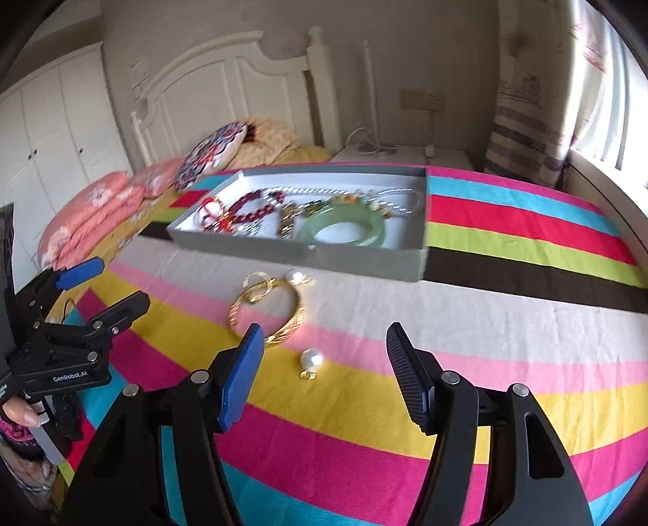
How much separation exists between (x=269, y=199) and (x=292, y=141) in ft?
2.749

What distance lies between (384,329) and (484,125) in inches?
40.10

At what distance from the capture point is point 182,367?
0.159m

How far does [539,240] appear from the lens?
198 millimetres

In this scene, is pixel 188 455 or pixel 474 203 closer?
pixel 188 455

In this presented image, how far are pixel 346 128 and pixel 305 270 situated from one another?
0.957m

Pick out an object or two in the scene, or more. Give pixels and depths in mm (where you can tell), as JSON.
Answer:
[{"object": "gold ring", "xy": [259, 281]}, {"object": "grey box", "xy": [299, 251], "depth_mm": 207}, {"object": "gold bangle", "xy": [267, 313]}, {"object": "red bead bracelet", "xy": [254, 204]}, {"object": "green bangle", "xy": [344, 226]}]

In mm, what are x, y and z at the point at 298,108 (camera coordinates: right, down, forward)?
(-117, -694, 924)

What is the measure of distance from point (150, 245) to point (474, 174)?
1.701 feet

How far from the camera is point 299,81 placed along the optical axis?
833mm

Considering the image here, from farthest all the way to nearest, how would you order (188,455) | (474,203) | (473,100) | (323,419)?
(473,100)
(474,203)
(323,419)
(188,455)

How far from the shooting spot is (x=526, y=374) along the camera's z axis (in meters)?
0.113

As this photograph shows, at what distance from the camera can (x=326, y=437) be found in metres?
0.116

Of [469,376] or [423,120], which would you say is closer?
[469,376]

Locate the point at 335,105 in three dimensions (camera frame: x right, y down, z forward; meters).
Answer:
(0.041, -0.669, 0.874)

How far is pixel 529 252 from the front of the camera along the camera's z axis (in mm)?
189

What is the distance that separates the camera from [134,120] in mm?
1204

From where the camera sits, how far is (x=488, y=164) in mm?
601
